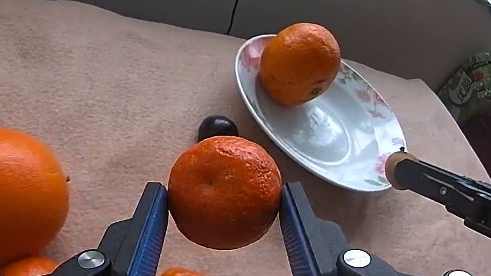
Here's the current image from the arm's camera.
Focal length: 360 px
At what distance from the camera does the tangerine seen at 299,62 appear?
roughly 271 mm
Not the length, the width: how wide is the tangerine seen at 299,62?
roughly 72 mm
